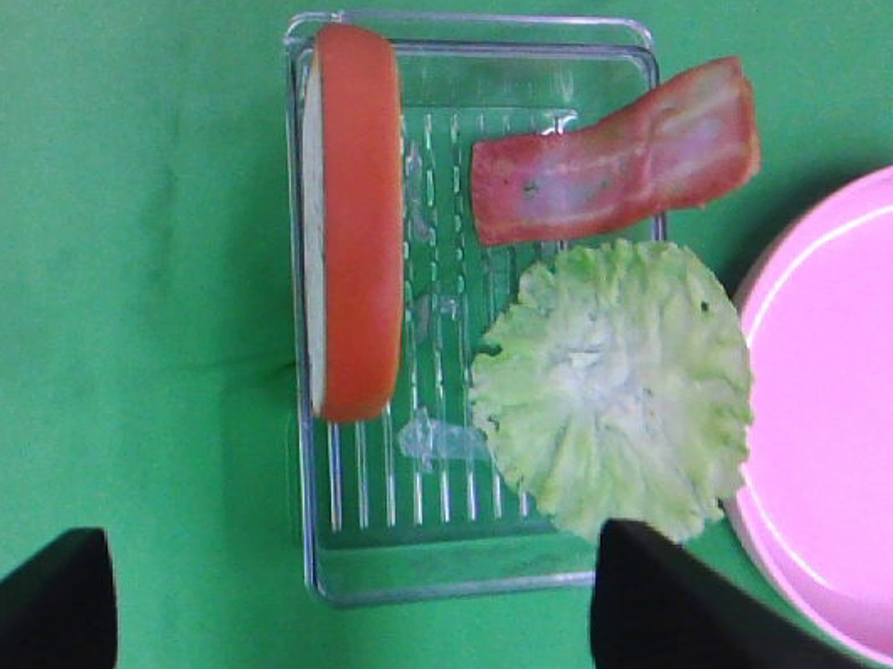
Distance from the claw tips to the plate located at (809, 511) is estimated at 300mm.
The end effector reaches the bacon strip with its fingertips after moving 116mm to the right, 40mm up and 193mm forward.
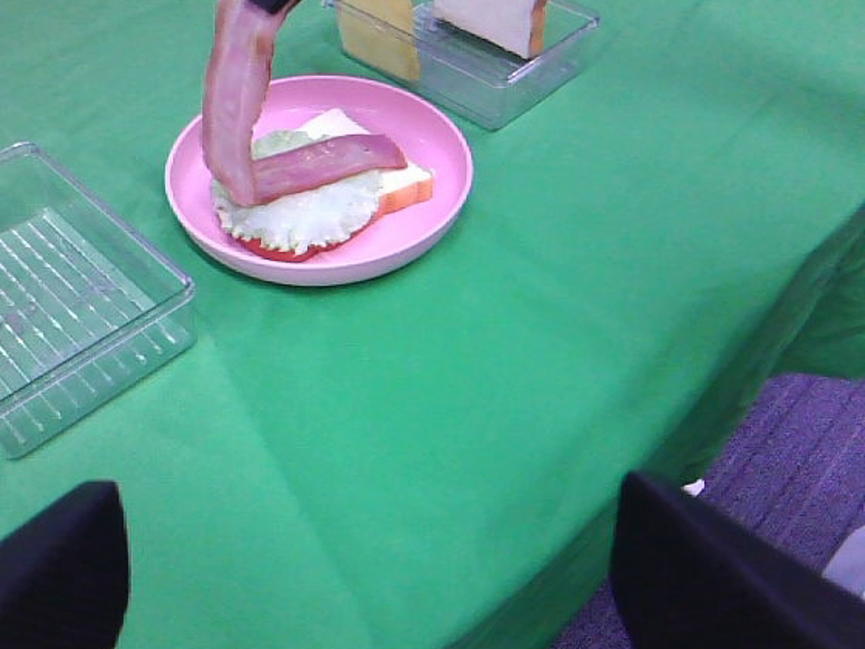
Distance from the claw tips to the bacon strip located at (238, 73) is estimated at 350mm.
